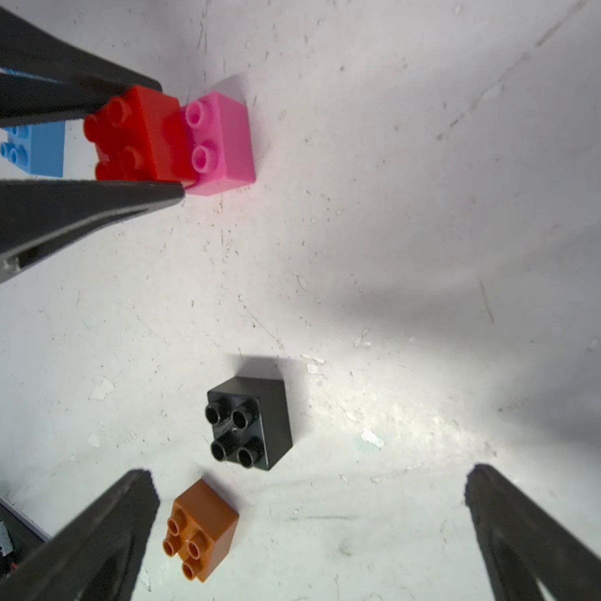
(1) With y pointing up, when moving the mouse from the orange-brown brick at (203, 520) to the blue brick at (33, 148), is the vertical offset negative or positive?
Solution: Positive.
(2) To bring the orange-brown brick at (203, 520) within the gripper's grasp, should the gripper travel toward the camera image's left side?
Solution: Yes.
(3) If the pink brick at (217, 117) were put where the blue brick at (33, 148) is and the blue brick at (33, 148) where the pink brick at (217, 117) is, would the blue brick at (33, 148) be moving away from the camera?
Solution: No.
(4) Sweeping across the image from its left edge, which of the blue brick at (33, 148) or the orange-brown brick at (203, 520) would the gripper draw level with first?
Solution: The blue brick.
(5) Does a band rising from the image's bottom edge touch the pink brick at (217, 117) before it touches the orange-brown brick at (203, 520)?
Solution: No.
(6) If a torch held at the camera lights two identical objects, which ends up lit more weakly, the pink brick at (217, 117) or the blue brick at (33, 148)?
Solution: The blue brick.
